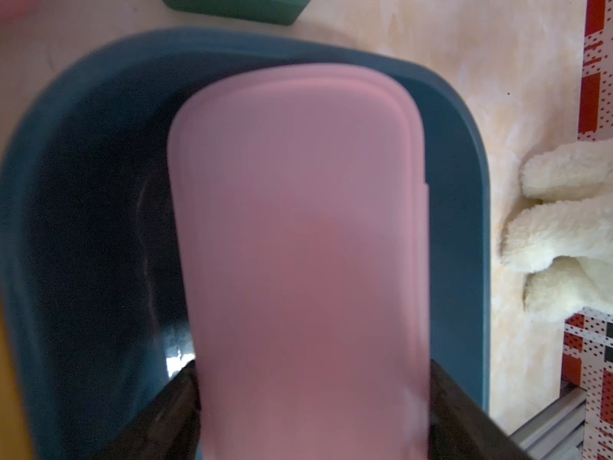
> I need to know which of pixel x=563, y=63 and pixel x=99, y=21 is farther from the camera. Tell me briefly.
It's pixel x=563, y=63.
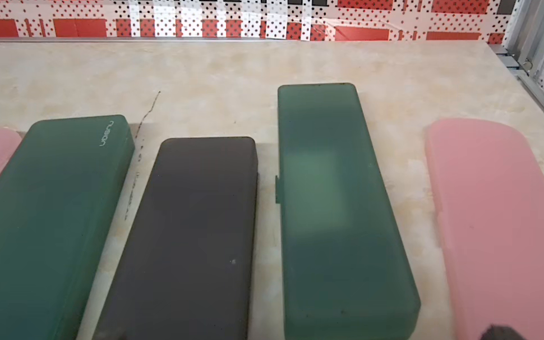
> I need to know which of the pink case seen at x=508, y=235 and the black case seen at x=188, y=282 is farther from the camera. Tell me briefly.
It's the pink case.
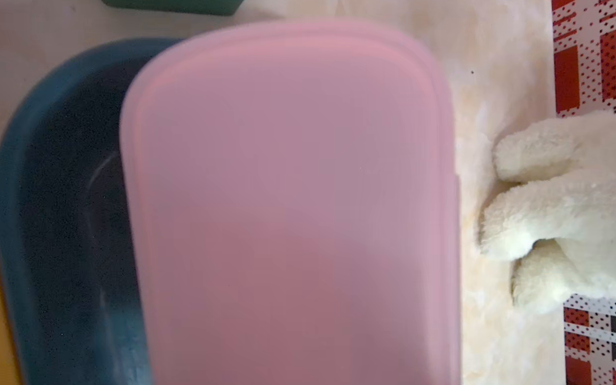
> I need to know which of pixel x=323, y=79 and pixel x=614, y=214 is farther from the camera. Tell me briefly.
It's pixel x=614, y=214.
